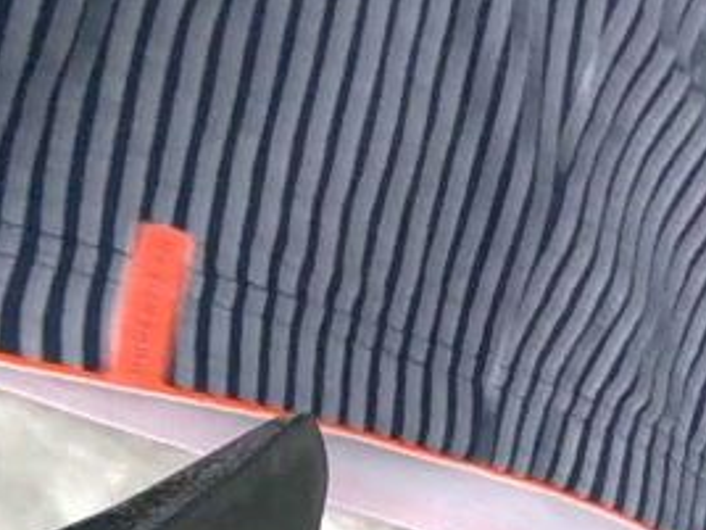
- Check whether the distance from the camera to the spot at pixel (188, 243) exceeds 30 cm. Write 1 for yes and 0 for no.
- 0
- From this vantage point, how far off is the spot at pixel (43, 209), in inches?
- 8.8 in
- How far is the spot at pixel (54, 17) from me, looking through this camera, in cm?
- 21.8 cm
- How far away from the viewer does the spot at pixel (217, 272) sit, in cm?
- 23.7 cm
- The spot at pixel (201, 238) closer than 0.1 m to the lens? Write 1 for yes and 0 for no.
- 0
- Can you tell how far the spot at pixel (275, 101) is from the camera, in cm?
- 23.6 cm
